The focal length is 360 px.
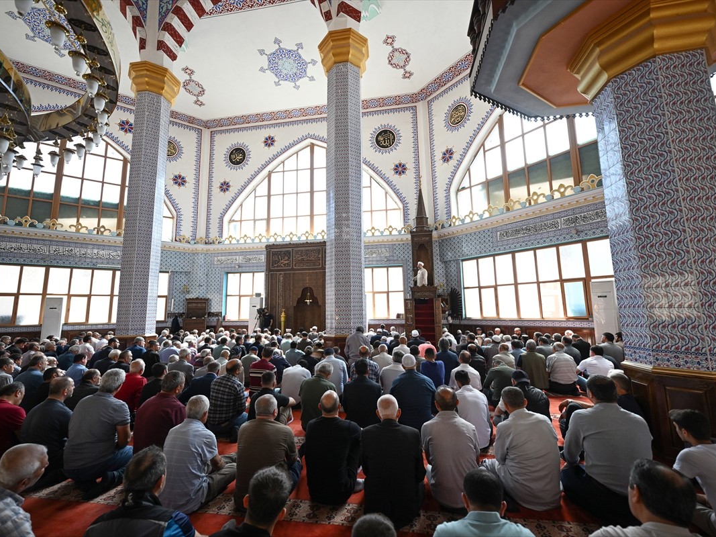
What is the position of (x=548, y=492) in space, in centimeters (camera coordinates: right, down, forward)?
(99, 117, 190)

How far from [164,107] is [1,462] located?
660 centimetres

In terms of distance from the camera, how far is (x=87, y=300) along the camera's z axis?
9129 mm

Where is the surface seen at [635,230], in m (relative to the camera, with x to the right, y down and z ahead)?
(2.04, -0.28, 2.69)

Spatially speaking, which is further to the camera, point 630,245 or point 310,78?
point 310,78

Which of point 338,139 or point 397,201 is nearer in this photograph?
point 338,139

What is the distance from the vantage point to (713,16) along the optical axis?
2.67 m

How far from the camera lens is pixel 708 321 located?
7.90ft

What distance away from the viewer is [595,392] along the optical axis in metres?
1.94

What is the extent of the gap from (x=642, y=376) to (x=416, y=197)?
796 centimetres

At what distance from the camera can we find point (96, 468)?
219 cm

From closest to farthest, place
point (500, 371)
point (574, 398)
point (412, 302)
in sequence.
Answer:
point (500, 371)
point (574, 398)
point (412, 302)

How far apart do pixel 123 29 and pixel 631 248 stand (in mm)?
10235

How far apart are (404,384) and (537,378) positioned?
237 cm

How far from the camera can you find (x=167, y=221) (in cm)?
1063

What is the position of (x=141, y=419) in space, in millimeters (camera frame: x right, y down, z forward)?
(-1386, 970, 2301)

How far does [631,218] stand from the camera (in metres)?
2.71

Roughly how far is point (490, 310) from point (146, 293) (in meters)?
7.14

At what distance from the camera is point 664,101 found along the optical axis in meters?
2.67

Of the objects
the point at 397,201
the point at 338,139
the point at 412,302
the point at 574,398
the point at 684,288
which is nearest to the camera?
the point at 684,288

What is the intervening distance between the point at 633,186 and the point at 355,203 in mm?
3497

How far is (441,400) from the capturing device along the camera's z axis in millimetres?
2011

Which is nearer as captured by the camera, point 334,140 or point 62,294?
point 334,140
